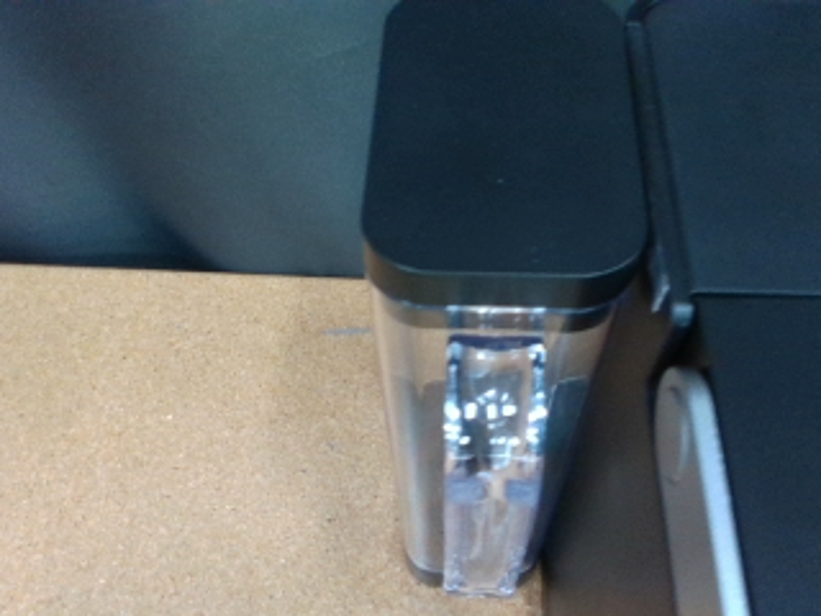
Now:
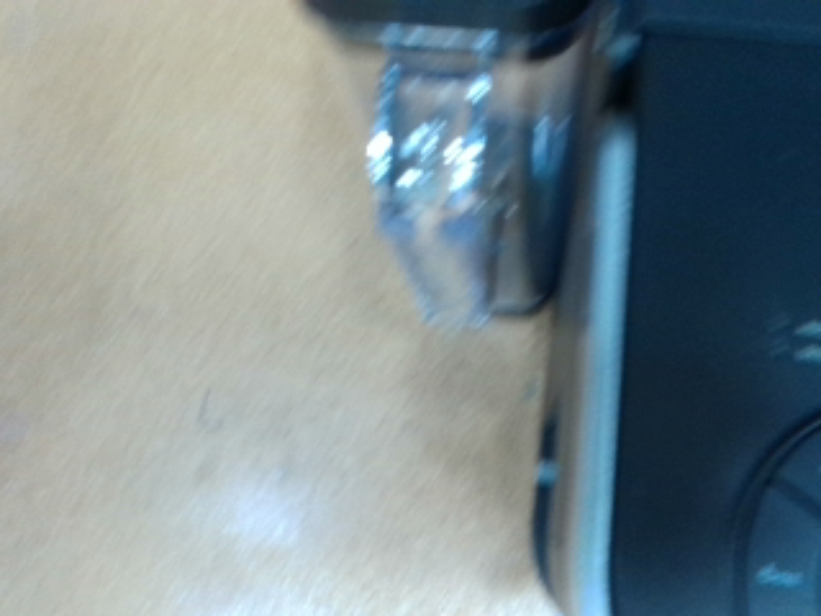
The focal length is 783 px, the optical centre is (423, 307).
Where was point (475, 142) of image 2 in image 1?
[537, 407]
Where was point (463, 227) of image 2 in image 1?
[528, 488]
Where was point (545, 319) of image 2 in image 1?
[538, 586]
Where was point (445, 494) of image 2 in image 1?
out of view
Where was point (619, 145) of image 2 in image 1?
[698, 400]
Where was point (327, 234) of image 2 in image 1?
[303, 513]
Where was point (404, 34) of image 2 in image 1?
[466, 314]
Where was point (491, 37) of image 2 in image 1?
[546, 313]
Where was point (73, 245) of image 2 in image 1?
[25, 547]
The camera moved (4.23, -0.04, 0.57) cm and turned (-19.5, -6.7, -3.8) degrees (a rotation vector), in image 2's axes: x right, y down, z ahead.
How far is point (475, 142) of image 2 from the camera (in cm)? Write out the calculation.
Same point in image 1: (537, 407)
Lens distortion: small
Without the rotation = (537, 407) rotated by (19.5, 6.7, 3.8) degrees = (637, 147)
Parallax in x = 637 − 475 = 162 px
Pixels from centre = 637 − 423 = 214 px
Depth = (focal length × move right − pixels from centre × move ahead) ÷ parallax = (783 × 4.23 − 214 × 0.57) ÷ 162 = (3312.09 − 121.98) ÷ 162 = 3190.11 ÷ 162 = 19.7 cm
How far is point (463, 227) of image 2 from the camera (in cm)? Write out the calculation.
Same point in image 1: (528, 488)
Lens distortion: small
Without the rotation = (528, 488) rotated by (19.5, 6.7, 3.8) degrees = (617, 229)
Parallax in x = 617 − 463 = 154 px
Pixels from centre = 617 − 423 = 194 px
Depth = (focal length × move right − pixels from centre × move ahead) ÷ parallax = (783 × 4.23 − 194 × 0.57) ÷ 154 = (3312.09 − 110.58) ÷ 154 = 3201.51 ÷ 154 = 20.8 cm
